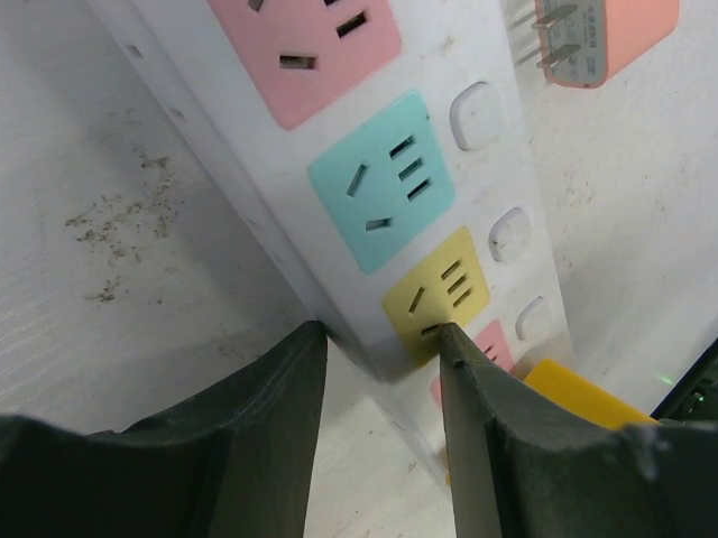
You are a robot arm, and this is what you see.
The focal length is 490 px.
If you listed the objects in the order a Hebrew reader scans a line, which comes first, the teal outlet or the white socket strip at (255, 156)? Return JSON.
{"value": "the teal outlet"}
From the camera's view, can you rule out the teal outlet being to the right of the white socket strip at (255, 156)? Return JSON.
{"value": "no"}
